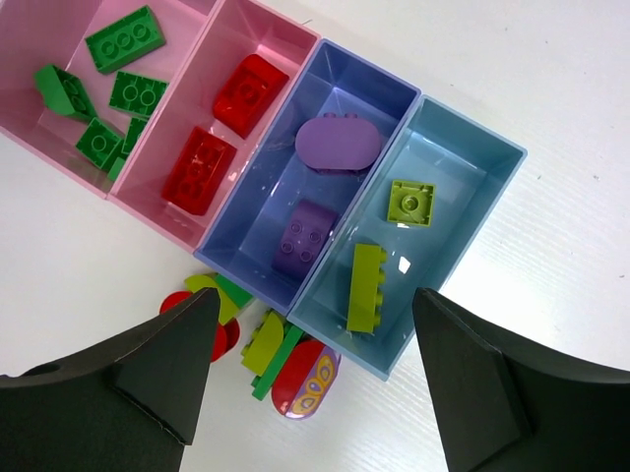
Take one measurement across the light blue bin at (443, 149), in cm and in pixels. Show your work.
Physical span ≈ 16.7 cm
Edges: (334, 349), (475, 124)
Span in pixels = √((475 − 334)² + (349 − 124)²) = 266 px
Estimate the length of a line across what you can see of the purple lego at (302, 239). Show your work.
Physical span ≈ 5.8 cm
Edges: (287, 273), (319, 206)
Span in pixels = √((319 − 287)² + (273 − 206)²) = 74 px
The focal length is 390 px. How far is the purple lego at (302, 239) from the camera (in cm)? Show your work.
Distance = focal length × physical span / span in pixels = 390 × 5.8 / 74 = 30.6 cm
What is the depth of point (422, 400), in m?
0.307
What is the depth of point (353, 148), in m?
0.282
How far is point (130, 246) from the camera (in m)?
0.339
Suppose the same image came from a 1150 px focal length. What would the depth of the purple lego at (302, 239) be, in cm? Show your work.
Distance = focal length × physical span / span in pixels = 1150 × 5.8 / 74 = 90.1 cm
